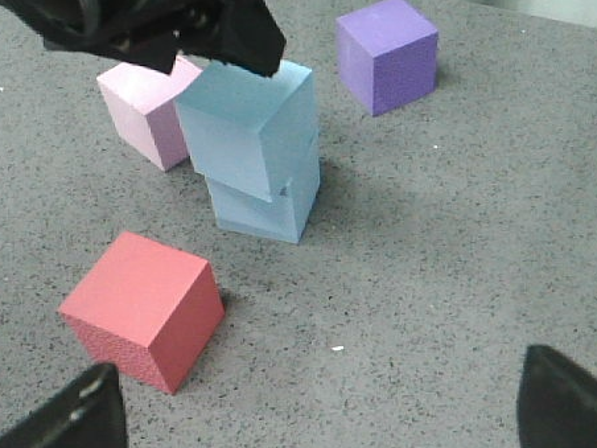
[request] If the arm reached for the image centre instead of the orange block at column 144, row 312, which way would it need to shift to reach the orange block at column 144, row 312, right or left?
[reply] Left.
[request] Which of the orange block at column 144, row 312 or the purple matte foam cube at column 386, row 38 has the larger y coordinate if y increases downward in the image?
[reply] The orange block.
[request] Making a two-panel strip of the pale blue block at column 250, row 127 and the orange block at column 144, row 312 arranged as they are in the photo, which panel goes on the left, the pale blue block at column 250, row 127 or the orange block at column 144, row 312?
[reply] The orange block.
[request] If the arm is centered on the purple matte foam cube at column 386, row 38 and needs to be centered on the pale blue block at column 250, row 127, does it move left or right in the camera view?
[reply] Left.
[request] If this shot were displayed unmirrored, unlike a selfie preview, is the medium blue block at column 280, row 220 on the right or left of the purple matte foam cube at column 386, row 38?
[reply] Left.
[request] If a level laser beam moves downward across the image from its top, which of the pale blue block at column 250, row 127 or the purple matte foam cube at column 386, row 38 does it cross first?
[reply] The purple matte foam cube.
